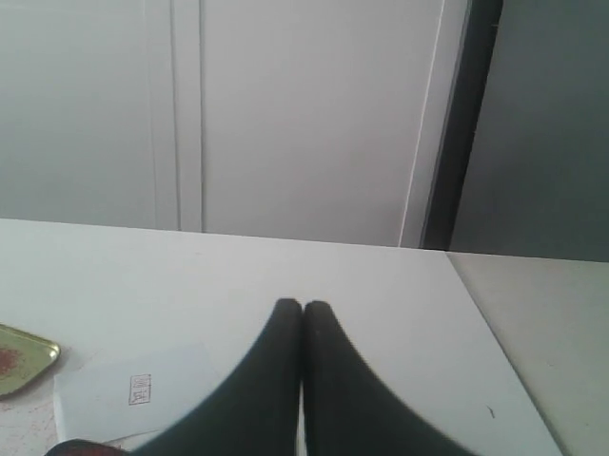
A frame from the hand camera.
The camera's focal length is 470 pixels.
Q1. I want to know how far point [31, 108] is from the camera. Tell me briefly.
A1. I'd say 110.5 cm.

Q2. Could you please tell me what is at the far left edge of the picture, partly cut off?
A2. It looks like a shallow green tray or dish with a reddish patch inside it.

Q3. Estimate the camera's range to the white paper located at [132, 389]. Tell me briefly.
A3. Somewhere near 48.0 cm.

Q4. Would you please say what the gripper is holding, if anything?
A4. The gripper doesn't appear to be holding anything.

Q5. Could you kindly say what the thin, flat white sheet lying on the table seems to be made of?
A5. It seems to be made of paper or a similar thin sheet material.

